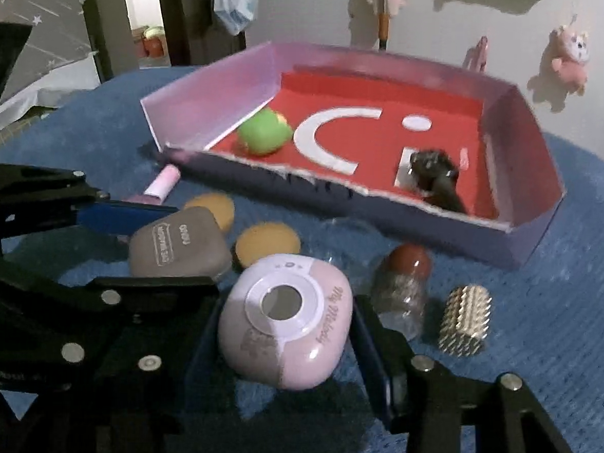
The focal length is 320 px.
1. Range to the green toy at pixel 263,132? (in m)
around 0.256 m
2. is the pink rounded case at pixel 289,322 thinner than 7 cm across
yes
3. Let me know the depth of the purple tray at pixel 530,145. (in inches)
around 7.6 in
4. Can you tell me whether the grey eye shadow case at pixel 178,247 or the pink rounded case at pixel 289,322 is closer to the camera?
the pink rounded case
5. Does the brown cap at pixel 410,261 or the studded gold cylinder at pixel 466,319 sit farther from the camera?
the brown cap
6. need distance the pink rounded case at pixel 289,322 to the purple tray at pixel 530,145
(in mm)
around 238 mm
